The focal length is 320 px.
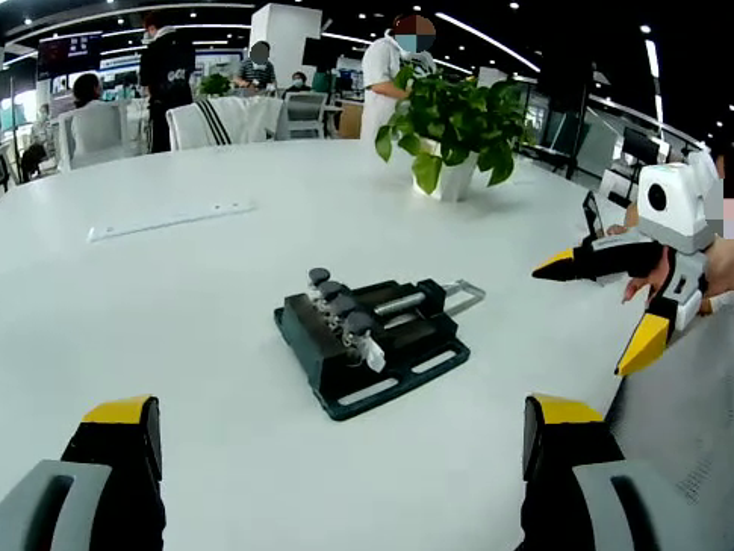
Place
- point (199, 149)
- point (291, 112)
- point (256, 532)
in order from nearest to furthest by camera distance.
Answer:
point (256, 532), point (199, 149), point (291, 112)

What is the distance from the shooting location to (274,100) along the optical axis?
1116 mm

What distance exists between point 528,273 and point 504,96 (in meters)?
0.406

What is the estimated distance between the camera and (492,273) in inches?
18.19

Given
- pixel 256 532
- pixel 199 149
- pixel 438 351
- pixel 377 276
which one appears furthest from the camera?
pixel 199 149

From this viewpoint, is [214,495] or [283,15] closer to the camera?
[214,495]

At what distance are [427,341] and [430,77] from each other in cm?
61.7

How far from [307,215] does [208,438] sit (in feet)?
1.373

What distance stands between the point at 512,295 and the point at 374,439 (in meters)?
0.293

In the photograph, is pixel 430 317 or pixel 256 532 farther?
pixel 430 317

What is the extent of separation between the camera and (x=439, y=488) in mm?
186

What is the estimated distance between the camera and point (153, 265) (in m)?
0.352

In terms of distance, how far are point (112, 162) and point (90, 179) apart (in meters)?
0.186

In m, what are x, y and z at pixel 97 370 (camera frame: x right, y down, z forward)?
(-0.239, 0.090, 0.204)

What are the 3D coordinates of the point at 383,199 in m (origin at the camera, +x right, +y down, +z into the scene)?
(0.037, -0.163, 0.673)

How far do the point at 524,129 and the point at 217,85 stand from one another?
3.212 metres

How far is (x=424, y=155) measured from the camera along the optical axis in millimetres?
652

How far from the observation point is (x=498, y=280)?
1.463 ft

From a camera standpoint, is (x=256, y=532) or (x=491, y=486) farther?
(x=491, y=486)

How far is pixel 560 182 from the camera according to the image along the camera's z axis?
1.389 meters

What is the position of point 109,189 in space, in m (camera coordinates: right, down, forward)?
(-0.606, -0.201, 0.561)

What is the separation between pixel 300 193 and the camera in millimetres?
637

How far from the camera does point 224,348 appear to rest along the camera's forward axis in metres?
0.267
